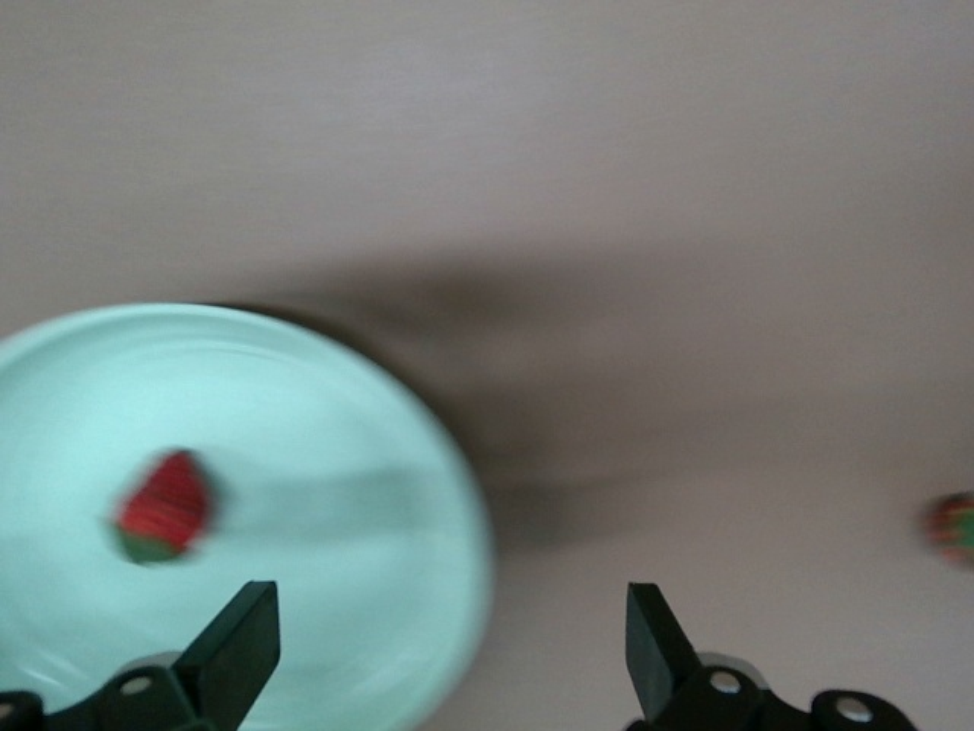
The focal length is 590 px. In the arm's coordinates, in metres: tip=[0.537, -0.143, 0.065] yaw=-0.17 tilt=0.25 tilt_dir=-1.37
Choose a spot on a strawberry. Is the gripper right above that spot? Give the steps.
Strawberry: at (163, 517)
Going straight down, the gripper lands at: (449, 496)
Error right in the picture ≈ -0.098 m
Error up in the picture ≈ 0.002 m
Picture right, in the arm's axes = (cos(yaw), sin(yaw)) = (cos(-0.17), sin(-0.17)) = (0.986, -0.169)
Picture up, in the arm's axes = (-sin(yaw), cos(yaw)) = (0.169, 0.986)
Move = error right * picture right + error up * picture up = -0.098 * (0.986, -0.169) + 0.002 * (0.169, 0.986) = (-0.096, 0.019) m
New position = tip + move = (0.537, -0.143) + (-0.096, 0.019) = (0.441, -0.124) m
Length of the move = sqrt((-0.096)^2 + 0.019^2) = 0.098 m
Lined up (within 0.02 m)? 0.098 >= 0.02, so no
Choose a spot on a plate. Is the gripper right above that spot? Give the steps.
Plate: at (350, 498)
Going straight down, the gripper lands at: (449, 496)
Error right in the picture ≈ -0.038 m
Error up in the picture ≈ -0.007 m
Picture right, in the arm's axes = (cos(yaw), sin(yaw)) = (cos(-0.17), sin(-0.17)) = (0.986, -0.169)
Picture up, in the arm's axes = (-sin(yaw), cos(yaw)) = (0.169, 0.986)
Move = error right * picture right + error up * picture up = -0.038 * (0.986, -0.169) + (-0.007) * (0.169, 0.986) = (-0.039, 0.000) m
New position = tip + move = (0.537, -0.143) + (-0.039, 0.000) = (0.498, -0.143) m
Length of the move = sqrt((-0.039)^2 + 0.000^2) = 0.039 m
Lined up (within 0.02 m)? 0.039 >= 0.02, so no
